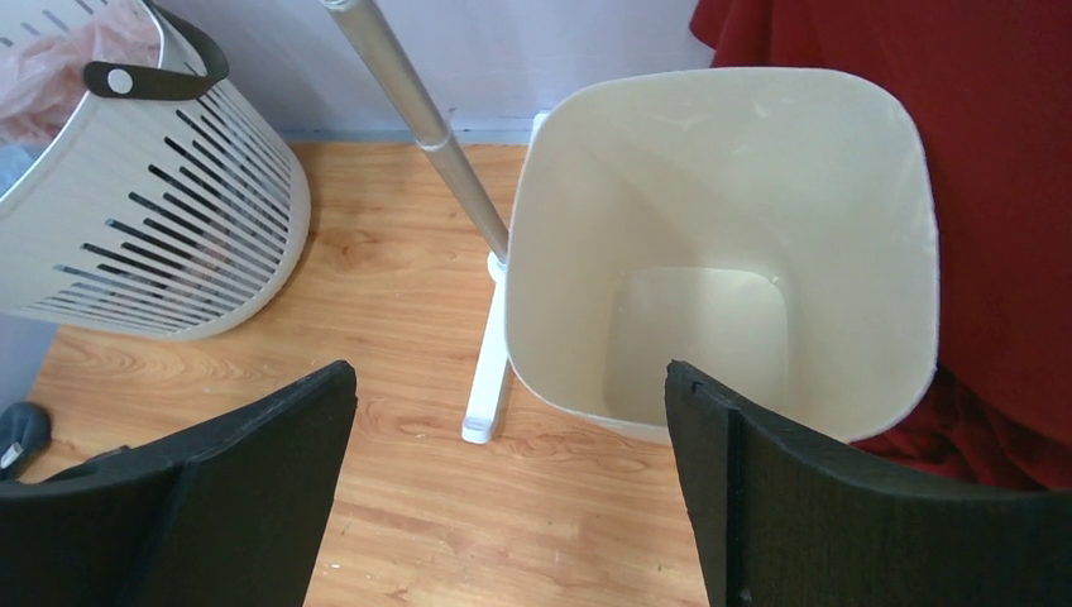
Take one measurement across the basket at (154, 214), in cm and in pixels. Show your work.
Actual span ≈ 27.3 cm
Edge pixels: (85, 327), (238, 93)
Apparent span = √((238 − 85)² + (327 − 93)²) = 280 px
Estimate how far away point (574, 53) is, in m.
0.53
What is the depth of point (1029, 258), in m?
0.23
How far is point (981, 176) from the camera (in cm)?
23.6
